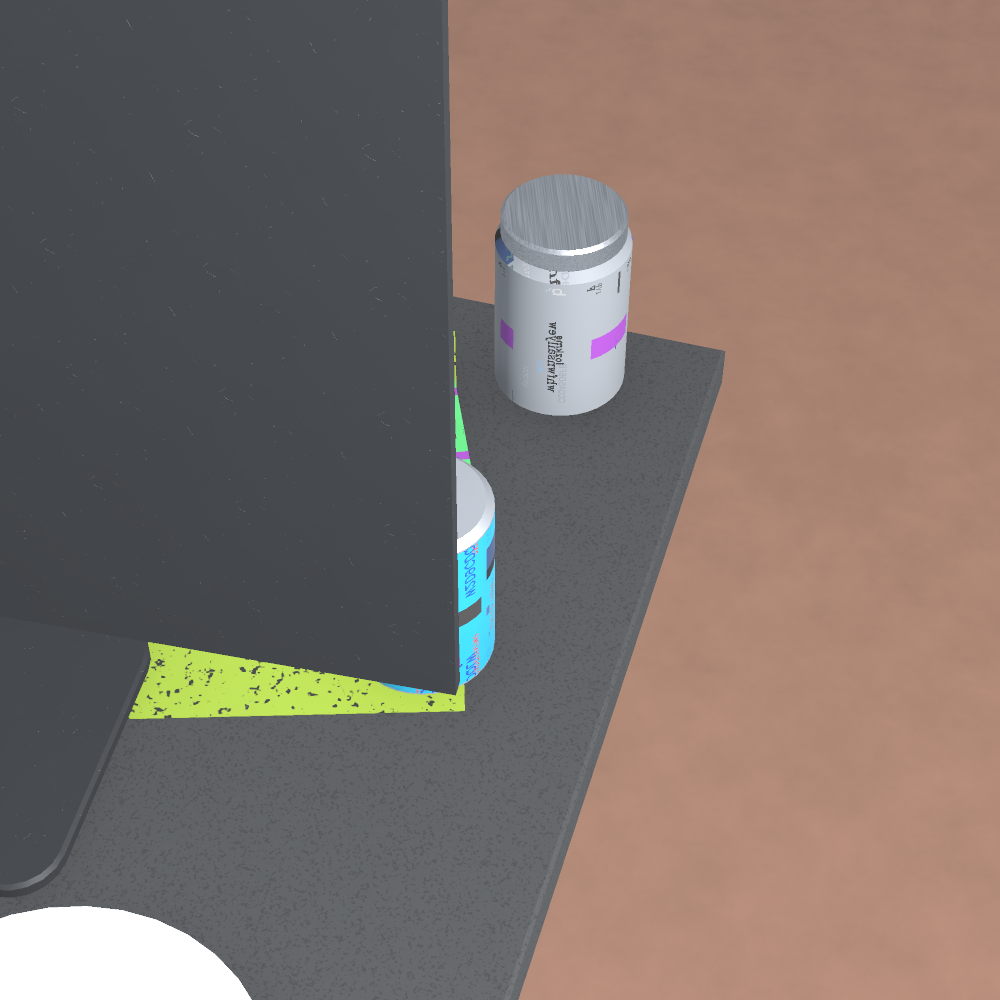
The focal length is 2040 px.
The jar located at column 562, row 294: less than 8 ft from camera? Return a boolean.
true
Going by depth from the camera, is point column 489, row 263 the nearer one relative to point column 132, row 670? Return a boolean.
false
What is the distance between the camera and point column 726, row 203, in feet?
around 7.9 ft
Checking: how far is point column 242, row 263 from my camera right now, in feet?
around 2.4 ft
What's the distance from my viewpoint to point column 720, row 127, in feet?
around 8.2 ft
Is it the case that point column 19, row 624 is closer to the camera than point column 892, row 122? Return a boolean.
true
